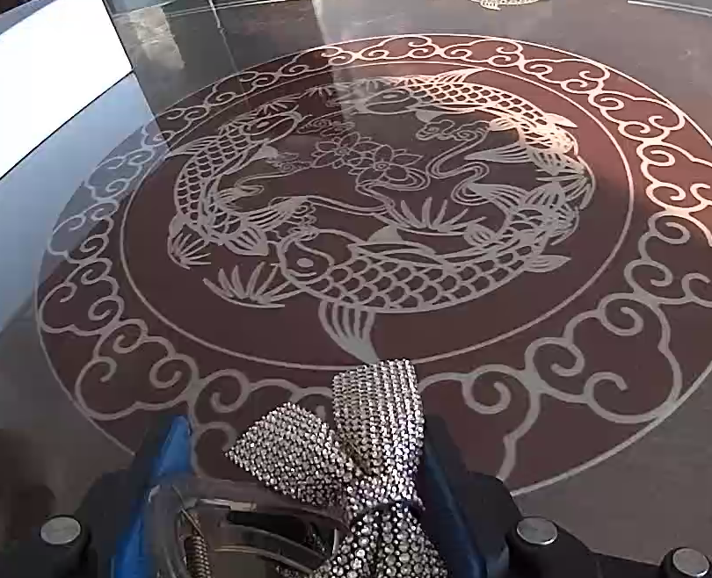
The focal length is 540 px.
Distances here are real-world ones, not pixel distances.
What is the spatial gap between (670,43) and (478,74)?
15.9 cm

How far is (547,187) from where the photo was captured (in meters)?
0.232

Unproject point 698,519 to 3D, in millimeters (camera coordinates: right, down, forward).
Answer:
(101, 65, 124)

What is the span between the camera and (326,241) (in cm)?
23.4

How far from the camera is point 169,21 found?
57.5 cm

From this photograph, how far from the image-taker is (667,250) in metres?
0.194

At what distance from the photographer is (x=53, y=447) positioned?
182mm

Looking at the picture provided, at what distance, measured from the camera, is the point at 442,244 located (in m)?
0.219

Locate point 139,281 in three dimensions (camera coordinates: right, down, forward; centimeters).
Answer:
(-10.1, -0.4, 24.0)

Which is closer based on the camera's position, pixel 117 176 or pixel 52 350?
pixel 52 350

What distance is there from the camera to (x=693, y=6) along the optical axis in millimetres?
364

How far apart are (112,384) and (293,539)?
4.78 inches

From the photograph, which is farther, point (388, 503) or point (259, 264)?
point (259, 264)

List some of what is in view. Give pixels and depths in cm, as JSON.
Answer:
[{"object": "rhinestone bow", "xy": [356, 528], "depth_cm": 9.5}]

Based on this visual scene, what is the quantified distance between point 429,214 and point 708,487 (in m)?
0.156

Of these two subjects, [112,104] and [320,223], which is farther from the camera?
[112,104]

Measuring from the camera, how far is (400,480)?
101mm

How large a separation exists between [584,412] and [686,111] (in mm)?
208
